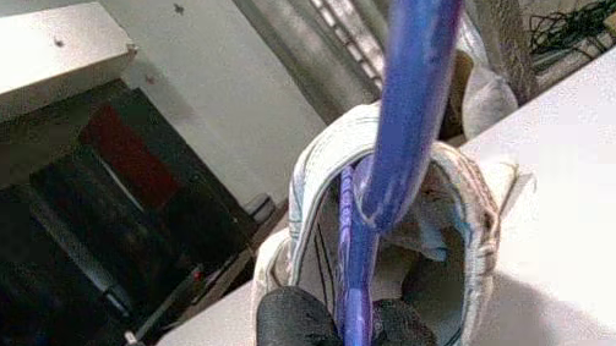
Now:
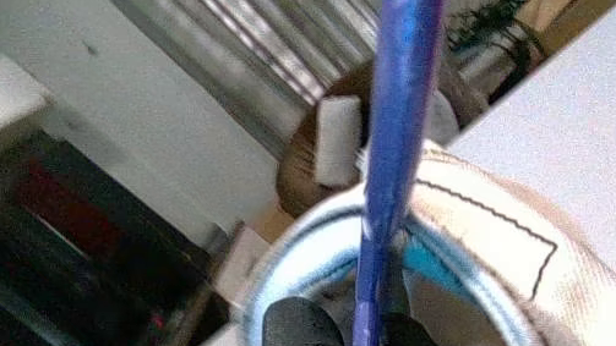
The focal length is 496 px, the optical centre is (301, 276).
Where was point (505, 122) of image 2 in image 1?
[552, 105]
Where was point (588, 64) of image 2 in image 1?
out of view
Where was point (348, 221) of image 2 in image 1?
moved
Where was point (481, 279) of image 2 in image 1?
moved
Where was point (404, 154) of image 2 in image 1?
on the gripper
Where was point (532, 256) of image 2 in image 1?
moved
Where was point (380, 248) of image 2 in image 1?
on the gripper
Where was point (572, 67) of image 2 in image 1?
out of view
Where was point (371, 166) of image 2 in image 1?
on the gripper
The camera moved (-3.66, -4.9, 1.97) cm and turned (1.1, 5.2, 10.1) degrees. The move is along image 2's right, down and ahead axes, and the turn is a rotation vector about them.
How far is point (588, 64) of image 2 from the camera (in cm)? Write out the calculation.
Match in image 1: out of view, so can't triangulate
Depth ≈ 49.4 cm
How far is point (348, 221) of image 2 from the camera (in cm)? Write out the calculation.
Match in image 1: it moved, so can't triangulate
Depth ≈ 9.6 cm
